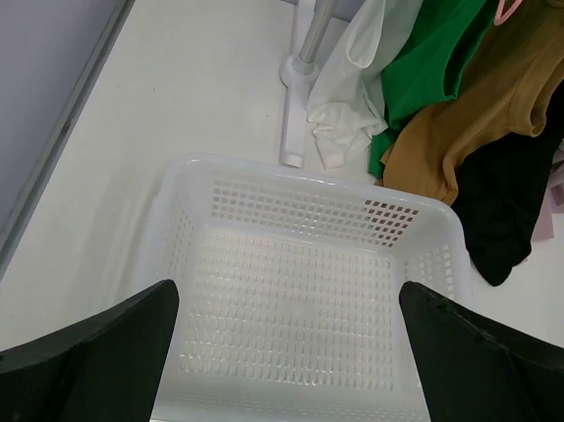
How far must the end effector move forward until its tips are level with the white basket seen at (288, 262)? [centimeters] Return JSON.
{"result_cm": 21.8}
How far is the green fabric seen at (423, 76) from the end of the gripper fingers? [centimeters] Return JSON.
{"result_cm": 41.4}
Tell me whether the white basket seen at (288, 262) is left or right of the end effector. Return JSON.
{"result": "left"}
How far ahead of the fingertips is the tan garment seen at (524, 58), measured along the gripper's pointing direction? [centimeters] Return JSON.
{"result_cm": 34.2}
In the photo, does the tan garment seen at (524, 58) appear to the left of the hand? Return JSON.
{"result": false}
